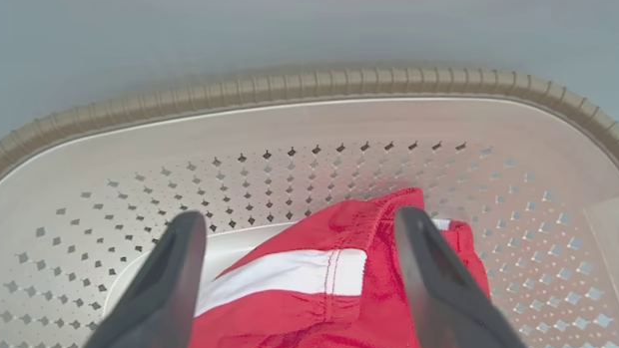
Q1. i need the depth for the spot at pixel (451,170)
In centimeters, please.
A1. 22.9 centimeters or so.

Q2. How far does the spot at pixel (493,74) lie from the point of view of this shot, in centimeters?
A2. About 18.5 centimeters from the camera.

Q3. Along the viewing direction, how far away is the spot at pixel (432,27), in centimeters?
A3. Estimated at 18.1 centimeters.

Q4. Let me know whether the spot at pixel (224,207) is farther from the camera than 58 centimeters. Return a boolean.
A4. false

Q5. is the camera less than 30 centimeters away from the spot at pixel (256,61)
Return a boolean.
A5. true

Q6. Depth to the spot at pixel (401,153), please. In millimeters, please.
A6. Its depth is about 222 millimeters.

